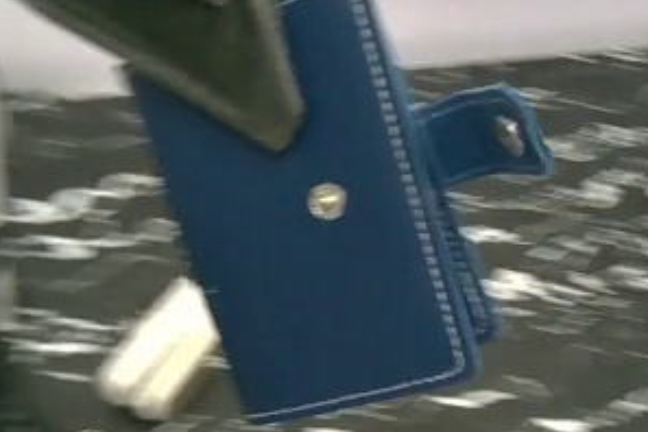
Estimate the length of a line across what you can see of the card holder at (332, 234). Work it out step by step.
True size: about 9.8 cm
Edge pixels: (187, 252), (538, 120)
Apparent size = sqrt((538 - 187)^2 + (252 - 120)^2) = 375 px
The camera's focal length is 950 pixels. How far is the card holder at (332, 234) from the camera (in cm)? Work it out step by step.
Distance = focal length * true size / apparent size = 950 * 9.8 / 375 = 24.8 cm
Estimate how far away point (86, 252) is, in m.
0.679
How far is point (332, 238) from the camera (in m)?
0.235
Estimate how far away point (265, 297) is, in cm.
24.5
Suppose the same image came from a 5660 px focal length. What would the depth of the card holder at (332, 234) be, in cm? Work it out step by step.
Distance = focal length * true size / apparent size = 5660 * 9.8 / 375 = 147.9 cm
